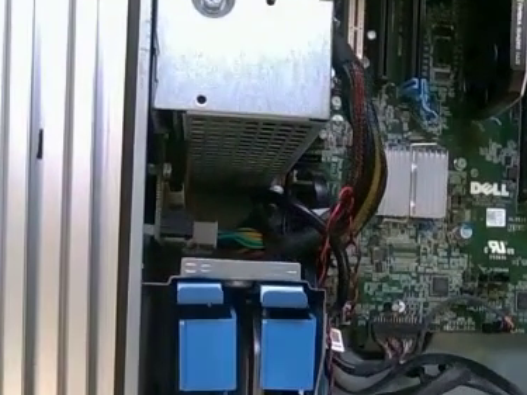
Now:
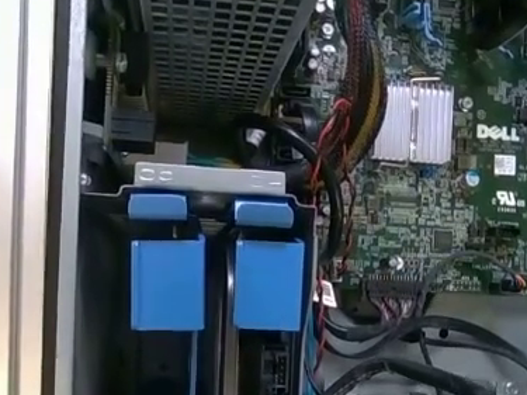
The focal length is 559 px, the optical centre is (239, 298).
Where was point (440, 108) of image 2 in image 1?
[437, 170]
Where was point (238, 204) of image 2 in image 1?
[263, 290]
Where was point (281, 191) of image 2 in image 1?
[297, 278]
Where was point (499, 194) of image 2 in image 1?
[491, 243]
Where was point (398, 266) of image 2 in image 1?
[400, 309]
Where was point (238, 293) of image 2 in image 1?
[263, 360]
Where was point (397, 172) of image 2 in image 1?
[398, 226]
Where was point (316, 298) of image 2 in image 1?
[327, 347]
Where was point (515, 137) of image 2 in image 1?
[504, 192]
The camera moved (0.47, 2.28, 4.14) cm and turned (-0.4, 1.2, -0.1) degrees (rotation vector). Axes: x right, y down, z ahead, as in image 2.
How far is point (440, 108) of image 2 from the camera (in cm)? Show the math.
Same point in image 1: (437, 170)
Lens distortion: small
Without the rotation = (437, 170) rotated by (0.4, -1.2, 0.1) degrees = (424, 167)
Shift in y = 167 - 108 = 59 px
Pixels from centre = 167 - 298 = -131 px
Depth = (focal length * move down - pixels from centre * move ahead) / shift = (559 * 2.28 - (-131) * 4.14) / 59 = (1274.52 - (-542.34)) / 59 = 1816.86 / 59 = 30.8 cm
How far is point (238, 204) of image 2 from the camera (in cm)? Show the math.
Same point in image 1: (263, 290)
Lens distortion: small
Without the rotation = (263, 290) rotated by (0.4, -1.2, 0.1) degrees = (251, 286)
Shift in y = 286 - 204 = 82 px
Pixels from centre = 286 - 298 = -12 px
Depth = (focal length * move down - pixels from centre * move ahead) / shift = (559 * 2.28 - (-12) * 4.14) / 82 = (1274.52 - (-49.68)) / 82 = 1324.2 / 82 = 16.1 cm
